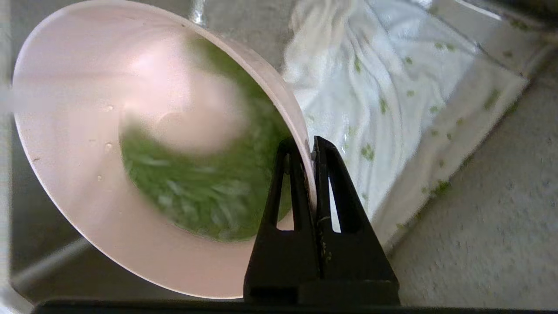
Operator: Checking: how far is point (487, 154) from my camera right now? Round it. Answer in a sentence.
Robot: In this image, the depth of point (487, 154) is roughly 12 in.
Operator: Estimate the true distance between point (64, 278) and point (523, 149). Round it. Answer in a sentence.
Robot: The 3D distance between point (64, 278) and point (523, 149) comes to 21 in.
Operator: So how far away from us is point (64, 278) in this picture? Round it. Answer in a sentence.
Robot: From where the picture was taken, point (64, 278) is about 14 in away.
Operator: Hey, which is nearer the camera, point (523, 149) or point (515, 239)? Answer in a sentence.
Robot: Between point (523, 149) and point (515, 239), the one that comes first in depth is point (515, 239).
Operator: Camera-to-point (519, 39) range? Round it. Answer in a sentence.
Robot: The camera is separated from point (519, 39) by 11 in.
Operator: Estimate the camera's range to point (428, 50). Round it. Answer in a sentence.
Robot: The range from the camera to point (428, 50) is 12 in.
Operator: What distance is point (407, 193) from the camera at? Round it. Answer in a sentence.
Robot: The estimated depth of point (407, 193) from the camera is 14 in.
